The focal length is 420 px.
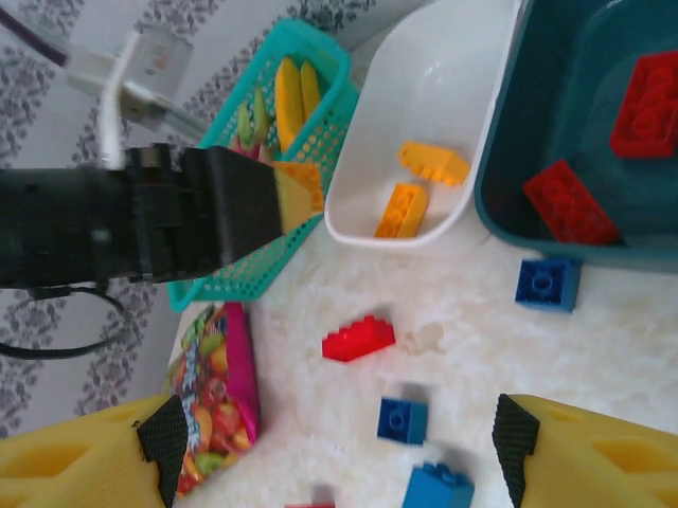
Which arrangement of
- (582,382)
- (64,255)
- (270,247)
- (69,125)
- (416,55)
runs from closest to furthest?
1. (64,255)
2. (582,382)
3. (416,55)
4. (270,247)
5. (69,125)

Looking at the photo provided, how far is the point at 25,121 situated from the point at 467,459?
784mm

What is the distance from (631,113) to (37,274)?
0.353 m

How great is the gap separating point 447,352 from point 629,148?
191 millimetres

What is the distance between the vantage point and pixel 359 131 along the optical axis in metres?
0.424

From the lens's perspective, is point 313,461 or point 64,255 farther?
point 313,461

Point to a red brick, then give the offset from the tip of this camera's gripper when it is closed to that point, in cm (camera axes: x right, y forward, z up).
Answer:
(358, 339), offset (1.6, 27.4, -3.6)

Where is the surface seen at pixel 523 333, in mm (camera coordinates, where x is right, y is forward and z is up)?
(132, 296, -54)

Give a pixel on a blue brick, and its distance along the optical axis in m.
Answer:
(403, 419), 0.318 m

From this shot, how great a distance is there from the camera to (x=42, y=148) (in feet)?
2.196

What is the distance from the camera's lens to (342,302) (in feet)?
1.458

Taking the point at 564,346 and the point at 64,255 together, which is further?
the point at 564,346

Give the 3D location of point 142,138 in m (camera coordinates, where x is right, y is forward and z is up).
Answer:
(-0.371, 0.780, 0.227)

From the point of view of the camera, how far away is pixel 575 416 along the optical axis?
0.254 ft

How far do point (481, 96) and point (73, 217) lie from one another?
35.8 centimetres

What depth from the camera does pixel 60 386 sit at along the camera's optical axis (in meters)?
0.641

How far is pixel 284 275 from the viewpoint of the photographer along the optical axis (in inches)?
21.23

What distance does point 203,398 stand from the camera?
0.479 m

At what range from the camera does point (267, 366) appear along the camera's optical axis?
50.1 centimetres
